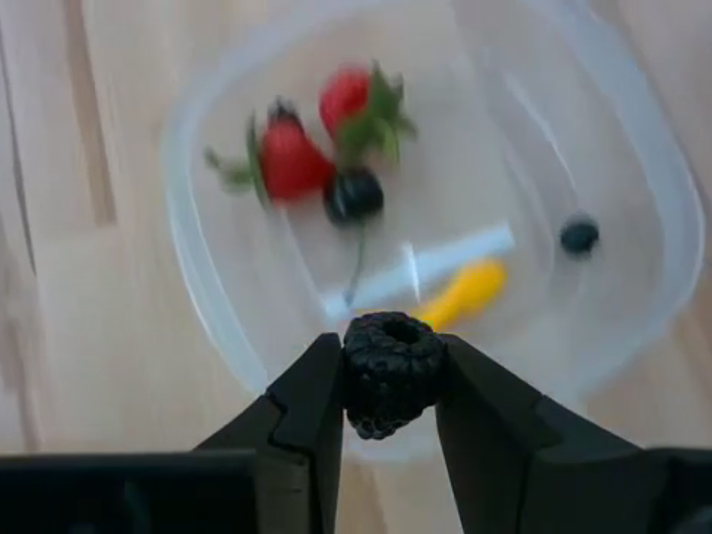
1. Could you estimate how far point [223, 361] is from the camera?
210 mm
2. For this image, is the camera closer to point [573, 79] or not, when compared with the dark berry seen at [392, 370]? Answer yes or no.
no
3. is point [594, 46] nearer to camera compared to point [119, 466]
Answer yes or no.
no
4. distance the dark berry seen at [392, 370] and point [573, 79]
192 mm
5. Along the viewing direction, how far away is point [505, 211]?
213 mm
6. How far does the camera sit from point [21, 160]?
226 mm
